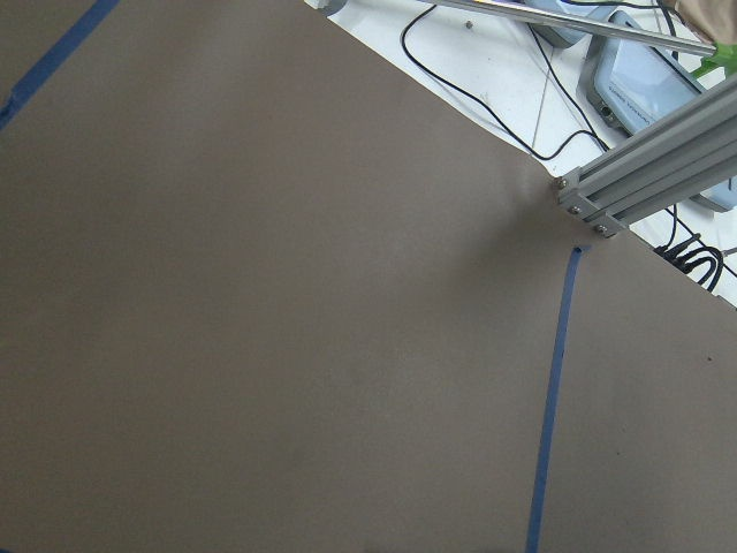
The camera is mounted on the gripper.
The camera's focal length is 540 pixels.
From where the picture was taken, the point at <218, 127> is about 0.35 m away.
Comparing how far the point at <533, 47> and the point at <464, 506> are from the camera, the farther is the point at <533, 47>.
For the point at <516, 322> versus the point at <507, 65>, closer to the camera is the point at <516, 322>.
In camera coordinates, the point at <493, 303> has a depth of 0.41 m.
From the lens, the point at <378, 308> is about 0.36 m away.
